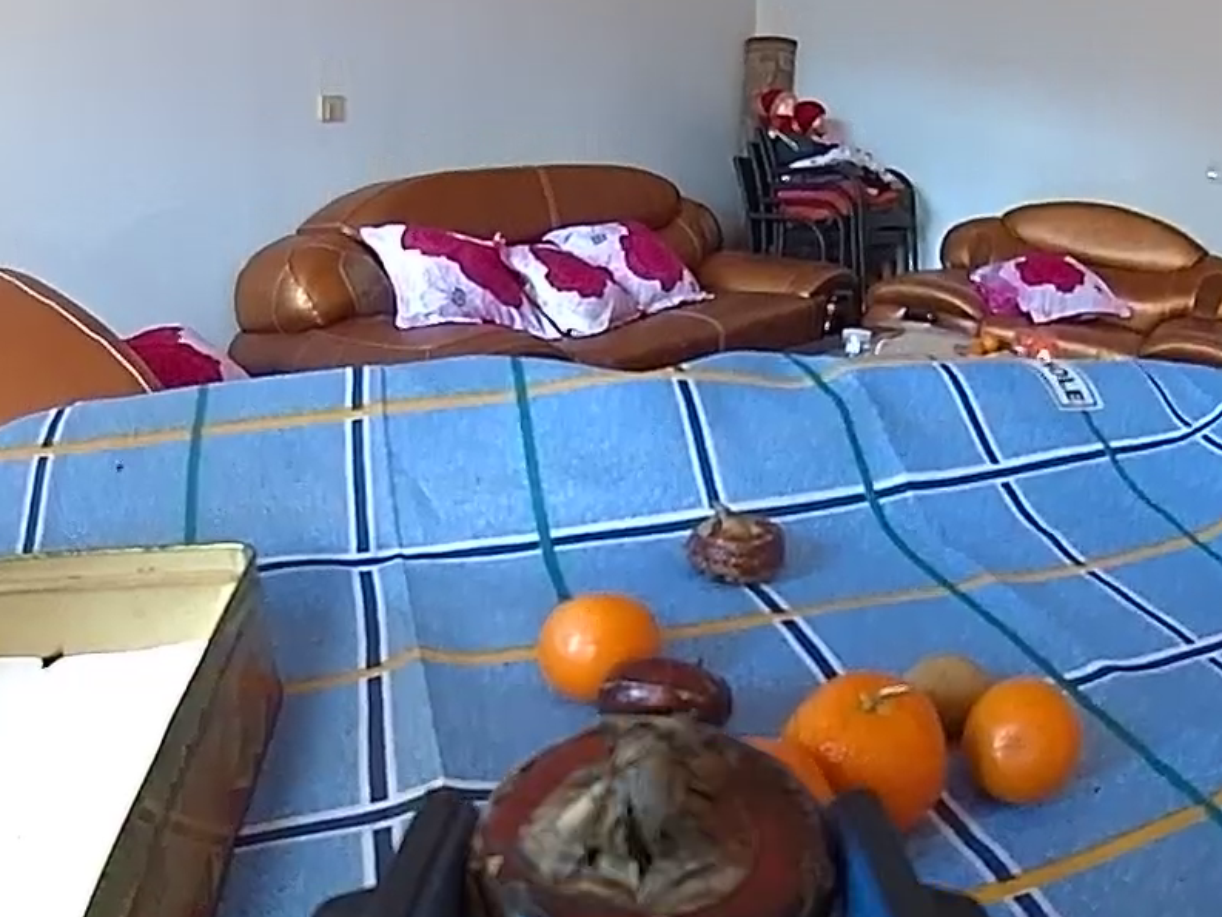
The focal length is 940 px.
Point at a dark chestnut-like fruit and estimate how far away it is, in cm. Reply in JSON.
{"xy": [655, 882], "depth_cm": 9.6}
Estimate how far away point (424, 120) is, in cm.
286.1
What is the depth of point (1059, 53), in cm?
342.2
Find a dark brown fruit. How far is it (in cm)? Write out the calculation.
Position in the image: (655, 688)
Endpoints: (602, 684), (731, 694)
Apparent span = √((731 − 602)² + (694 − 684)²) = 129 px
Physical span ≈ 3.7 cm
Depth = focal length × physical span / apparent span = 940 × 3.7 / 129 = 27.0 cm
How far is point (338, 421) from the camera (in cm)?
41.4
